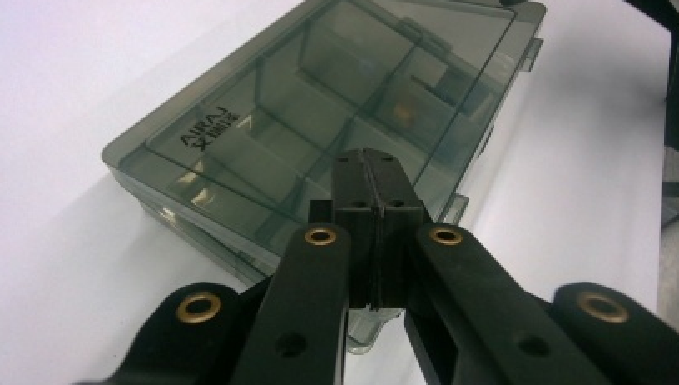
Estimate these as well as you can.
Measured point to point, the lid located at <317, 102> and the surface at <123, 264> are 134 millimetres apart.
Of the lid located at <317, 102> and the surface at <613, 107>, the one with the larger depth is the surface at <613, 107>.
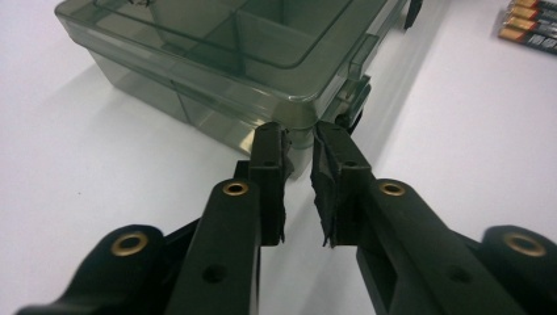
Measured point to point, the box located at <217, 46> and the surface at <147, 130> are 71 millimetres apart.
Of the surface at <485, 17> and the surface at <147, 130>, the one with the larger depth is the surface at <485, 17>.
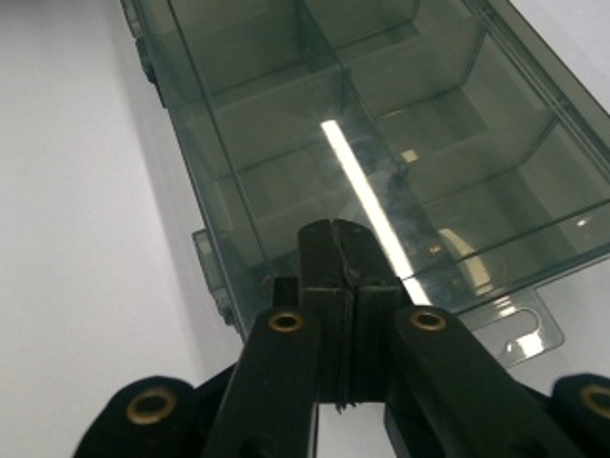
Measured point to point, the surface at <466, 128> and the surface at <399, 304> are 137 millimetres apart.
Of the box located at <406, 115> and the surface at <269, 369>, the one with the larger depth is the box located at <406, 115>.
